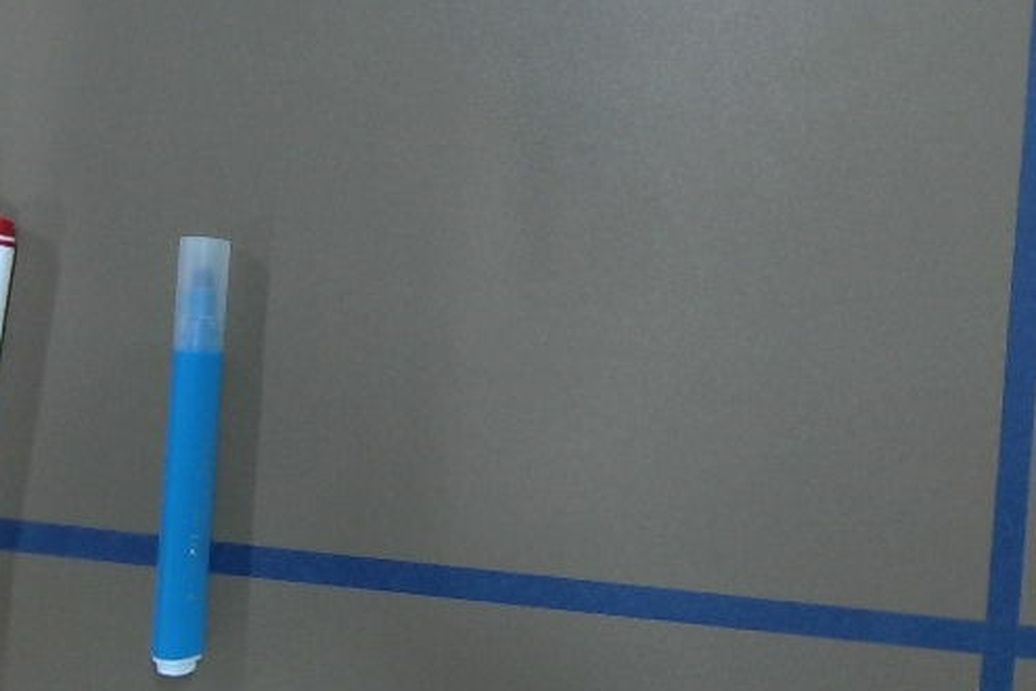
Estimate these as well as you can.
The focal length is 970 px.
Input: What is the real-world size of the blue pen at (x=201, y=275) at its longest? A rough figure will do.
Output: close to 13 centimeters
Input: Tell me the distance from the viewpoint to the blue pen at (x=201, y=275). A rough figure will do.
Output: Close to 30 centimeters.
